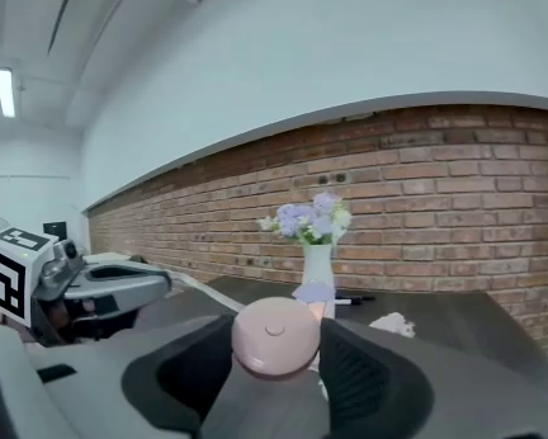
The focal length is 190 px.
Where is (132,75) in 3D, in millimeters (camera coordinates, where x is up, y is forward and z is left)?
(1481, 1429, 1438)

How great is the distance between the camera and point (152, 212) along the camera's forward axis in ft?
4.640

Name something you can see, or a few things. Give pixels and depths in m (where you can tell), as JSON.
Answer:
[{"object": "round pink tape measure", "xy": [275, 339], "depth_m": 0.098}, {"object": "thin pale tape", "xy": [221, 298]}]

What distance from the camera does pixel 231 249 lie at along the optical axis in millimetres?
995

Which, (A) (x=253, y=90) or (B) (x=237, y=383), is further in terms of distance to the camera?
(A) (x=253, y=90)

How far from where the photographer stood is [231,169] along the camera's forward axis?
0.972m

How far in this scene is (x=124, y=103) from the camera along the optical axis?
1475mm

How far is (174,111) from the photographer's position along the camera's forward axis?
3.321 ft

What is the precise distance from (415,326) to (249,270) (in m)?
0.741

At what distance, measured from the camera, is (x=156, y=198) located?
137.0cm

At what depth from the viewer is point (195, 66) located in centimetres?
91.3

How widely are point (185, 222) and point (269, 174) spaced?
679mm

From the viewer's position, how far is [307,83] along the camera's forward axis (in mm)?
614

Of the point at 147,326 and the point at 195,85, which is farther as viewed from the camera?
the point at 195,85

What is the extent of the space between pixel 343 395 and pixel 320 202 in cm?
40.0

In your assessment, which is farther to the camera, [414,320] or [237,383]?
[414,320]

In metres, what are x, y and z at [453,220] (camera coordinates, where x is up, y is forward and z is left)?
(0.002, 0.516, -0.616)

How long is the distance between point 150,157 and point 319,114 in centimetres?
114.9
